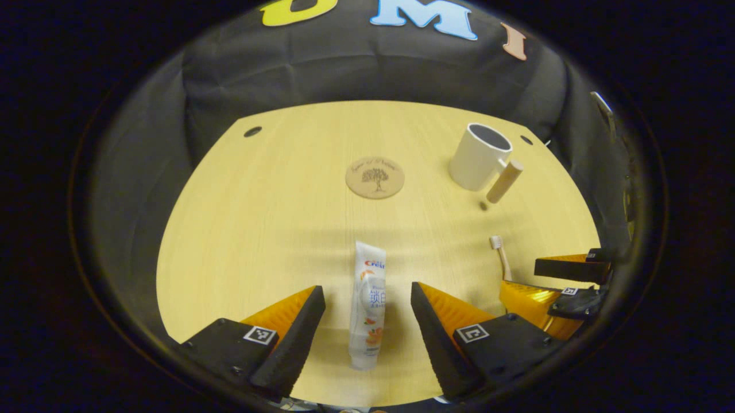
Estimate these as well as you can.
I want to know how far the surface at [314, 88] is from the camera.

About 553 mm from the camera.

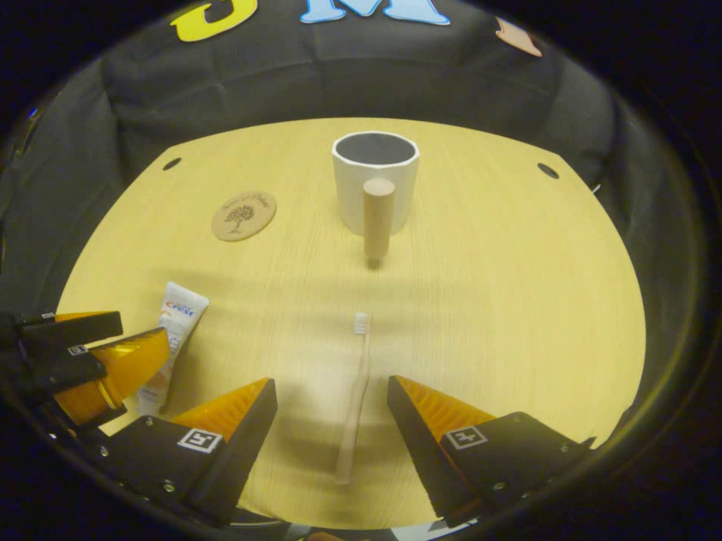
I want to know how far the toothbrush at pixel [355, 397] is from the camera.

About 174 mm from the camera.

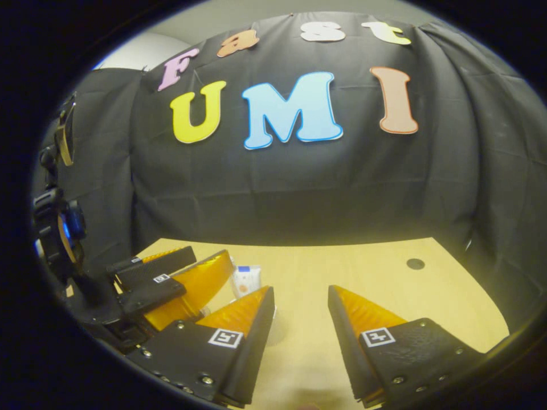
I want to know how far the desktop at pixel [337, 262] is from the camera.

About 458 mm from the camera.

